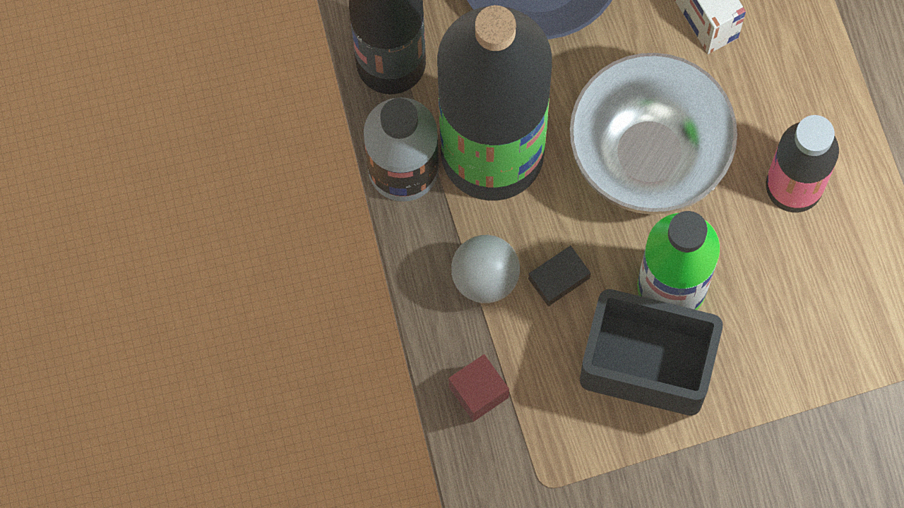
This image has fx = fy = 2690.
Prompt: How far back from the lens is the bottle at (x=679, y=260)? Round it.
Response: 7 ft

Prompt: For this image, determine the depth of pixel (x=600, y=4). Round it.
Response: 8 ft

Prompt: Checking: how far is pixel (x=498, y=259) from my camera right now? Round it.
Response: 7 ft

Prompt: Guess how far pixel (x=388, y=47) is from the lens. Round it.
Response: 7 ft

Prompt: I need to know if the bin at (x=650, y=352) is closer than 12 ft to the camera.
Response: yes

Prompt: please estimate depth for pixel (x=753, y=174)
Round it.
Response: 7 ft

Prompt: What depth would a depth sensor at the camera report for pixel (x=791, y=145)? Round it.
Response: 7 ft

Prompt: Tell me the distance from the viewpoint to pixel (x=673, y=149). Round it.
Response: 7 ft

